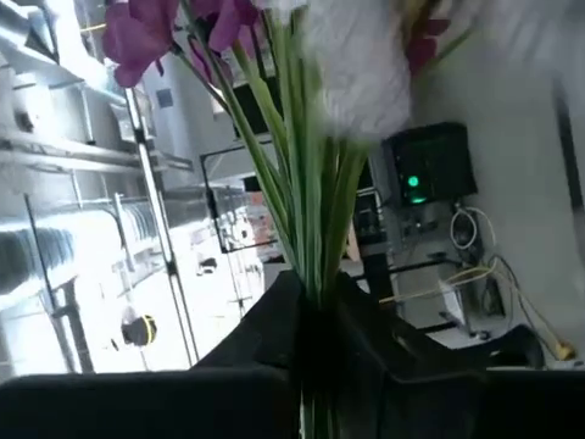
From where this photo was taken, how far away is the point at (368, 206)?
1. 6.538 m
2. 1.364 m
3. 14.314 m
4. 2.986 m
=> 4
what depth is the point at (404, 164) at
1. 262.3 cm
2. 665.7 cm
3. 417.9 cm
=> 1
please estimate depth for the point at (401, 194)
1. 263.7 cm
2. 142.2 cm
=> 1
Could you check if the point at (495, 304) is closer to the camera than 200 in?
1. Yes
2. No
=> 1
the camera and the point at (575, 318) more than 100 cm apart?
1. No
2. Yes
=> 2
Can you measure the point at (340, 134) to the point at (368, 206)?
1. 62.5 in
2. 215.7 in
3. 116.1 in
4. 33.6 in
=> 3
